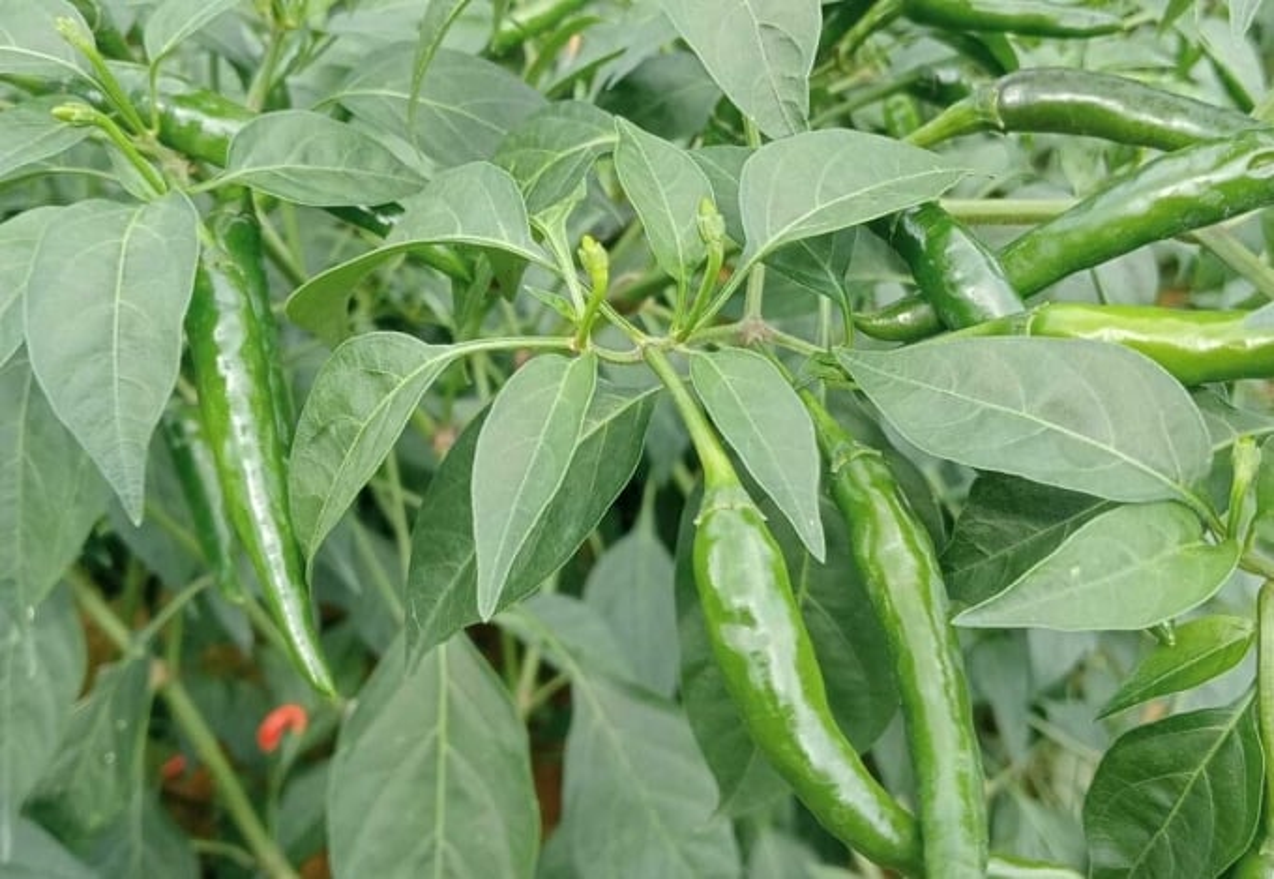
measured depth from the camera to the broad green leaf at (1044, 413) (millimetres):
414
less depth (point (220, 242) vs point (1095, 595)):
point (1095, 595)
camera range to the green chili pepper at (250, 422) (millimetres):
475
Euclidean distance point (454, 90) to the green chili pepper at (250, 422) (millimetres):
116
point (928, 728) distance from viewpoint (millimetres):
433
